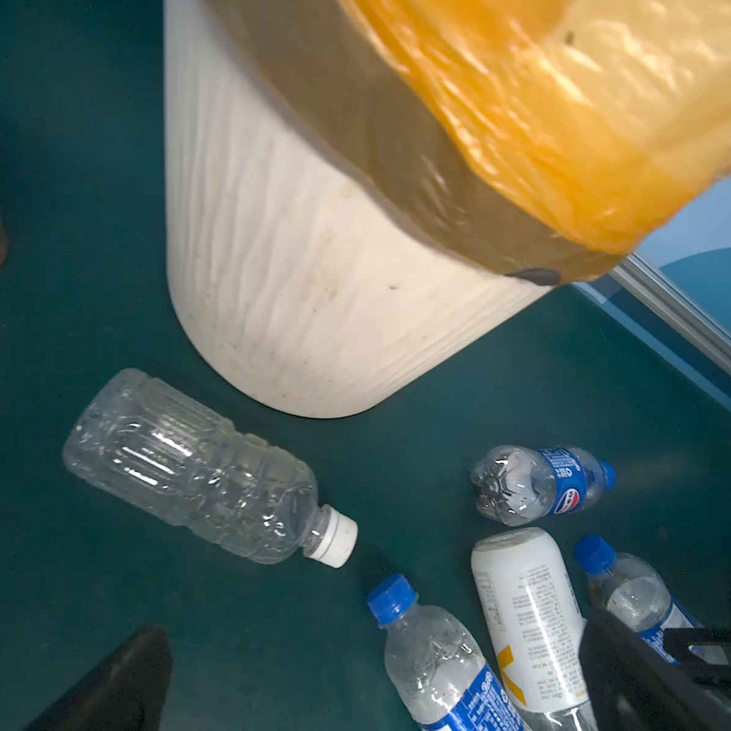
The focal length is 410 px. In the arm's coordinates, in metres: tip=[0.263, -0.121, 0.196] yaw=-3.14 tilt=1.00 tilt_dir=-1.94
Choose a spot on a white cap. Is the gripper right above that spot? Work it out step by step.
White cap: at (337, 541)
Where the gripper would land: (215, 610)
Offset right in the picture ~ 0.056 m
Offset up in the picture ~ 0.034 m
Picture right, in the arm's axes = (cos(yaw), sin(yaw)) = (cos(-3.14), sin(-3.14)) = (-1.000, -0.002)
Picture up, in the arm's axes = (-sin(yaw), cos(yaw)) = (0.002, -1.000)
Move = offset right * picture right + offset up * picture up = 0.056 * (-1.000, -0.002) + 0.034 * (0.002, -1.000) = (-0.056, -0.034) m
Goal = tip + move = (0.263, -0.121) + (-0.056, -0.034) = (0.207, -0.155) m
Distance to move = sqrt((-0.056)**2 + (-0.034)**2) = 0.066 m
Lined up (within 0.02 m)? 0.066 >= 0.02, so no
